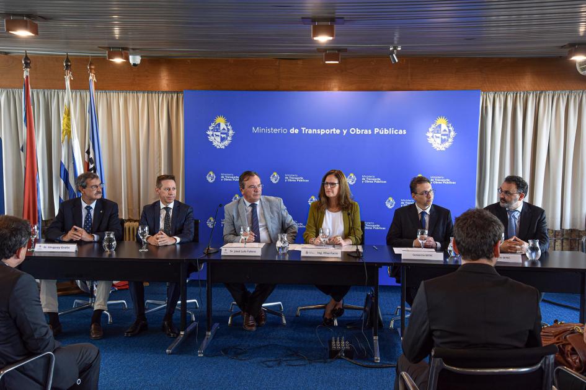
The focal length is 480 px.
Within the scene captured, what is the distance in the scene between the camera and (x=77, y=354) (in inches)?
92.9

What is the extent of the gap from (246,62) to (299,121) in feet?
3.41

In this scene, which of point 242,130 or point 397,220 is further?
point 242,130

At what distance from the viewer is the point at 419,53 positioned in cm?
548

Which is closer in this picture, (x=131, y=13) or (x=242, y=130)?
(x=131, y=13)

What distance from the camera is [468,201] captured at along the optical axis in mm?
5484

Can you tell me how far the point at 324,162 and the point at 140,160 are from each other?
230 cm

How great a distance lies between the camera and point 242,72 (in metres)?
5.91

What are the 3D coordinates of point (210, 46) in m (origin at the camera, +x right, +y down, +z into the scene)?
(-0.90, -1.61, 5.21)

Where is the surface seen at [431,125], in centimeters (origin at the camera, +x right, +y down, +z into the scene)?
(159, -80, 551)

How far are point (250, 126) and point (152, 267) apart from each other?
2.52 metres

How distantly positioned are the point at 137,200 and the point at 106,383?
127 inches

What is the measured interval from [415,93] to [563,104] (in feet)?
5.79

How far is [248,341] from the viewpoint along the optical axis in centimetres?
394

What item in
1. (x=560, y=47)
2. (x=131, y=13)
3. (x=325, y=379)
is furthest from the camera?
(x=560, y=47)

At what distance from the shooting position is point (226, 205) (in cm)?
446

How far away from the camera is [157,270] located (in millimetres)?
3633

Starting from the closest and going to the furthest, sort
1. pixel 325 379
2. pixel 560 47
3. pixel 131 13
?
pixel 325 379 < pixel 131 13 < pixel 560 47

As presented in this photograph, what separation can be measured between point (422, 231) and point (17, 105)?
5195 mm

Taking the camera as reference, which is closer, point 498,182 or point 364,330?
point 364,330

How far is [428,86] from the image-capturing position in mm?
5727

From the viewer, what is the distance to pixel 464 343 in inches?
69.5

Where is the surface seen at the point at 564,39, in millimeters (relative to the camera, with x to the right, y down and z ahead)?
(2641, -1510, 4664)
